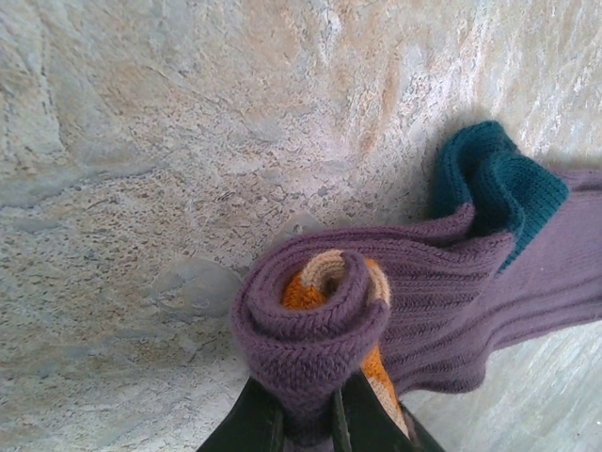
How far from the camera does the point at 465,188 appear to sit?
104 mm

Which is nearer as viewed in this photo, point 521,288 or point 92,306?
point 92,306

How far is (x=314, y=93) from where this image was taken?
0.279ft

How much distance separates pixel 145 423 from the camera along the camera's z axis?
0.10 meters

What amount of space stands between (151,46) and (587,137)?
0.17 meters

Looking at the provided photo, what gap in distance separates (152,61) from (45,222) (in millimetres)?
36

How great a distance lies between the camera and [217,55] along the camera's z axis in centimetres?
7.2

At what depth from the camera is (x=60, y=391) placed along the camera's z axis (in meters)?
0.08

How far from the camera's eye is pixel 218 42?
7.1 centimetres

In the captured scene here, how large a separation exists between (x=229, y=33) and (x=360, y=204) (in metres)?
0.06

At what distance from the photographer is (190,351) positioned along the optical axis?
0.307 ft

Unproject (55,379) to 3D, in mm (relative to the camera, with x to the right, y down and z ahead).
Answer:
(-53, 33, 79)

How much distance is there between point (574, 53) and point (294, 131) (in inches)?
4.48

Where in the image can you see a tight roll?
[315,325]

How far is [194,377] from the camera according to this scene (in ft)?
0.32

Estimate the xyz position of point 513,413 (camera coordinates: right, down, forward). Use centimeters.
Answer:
(13.6, 11.9, 23.3)

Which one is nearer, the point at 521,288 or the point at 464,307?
the point at 464,307

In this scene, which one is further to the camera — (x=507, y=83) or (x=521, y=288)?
(x=521, y=288)
